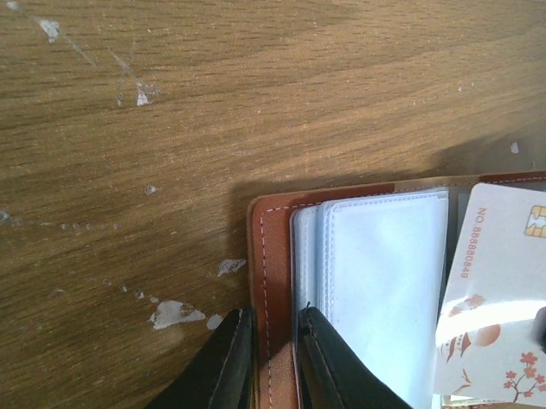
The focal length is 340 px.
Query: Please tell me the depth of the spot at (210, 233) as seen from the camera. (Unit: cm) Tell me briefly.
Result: Around 9.1 cm.
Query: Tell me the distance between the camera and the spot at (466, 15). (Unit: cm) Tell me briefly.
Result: 13.8 cm from the camera.
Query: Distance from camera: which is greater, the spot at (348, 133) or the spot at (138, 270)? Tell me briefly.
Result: The spot at (348, 133), by depth.
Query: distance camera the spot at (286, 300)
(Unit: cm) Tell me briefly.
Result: Maybe 9.6 cm.
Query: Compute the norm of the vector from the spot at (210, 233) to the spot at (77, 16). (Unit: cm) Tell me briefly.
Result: Just about 5.7 cm.
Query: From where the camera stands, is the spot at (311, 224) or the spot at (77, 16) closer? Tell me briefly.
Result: The spot at (77, 16).
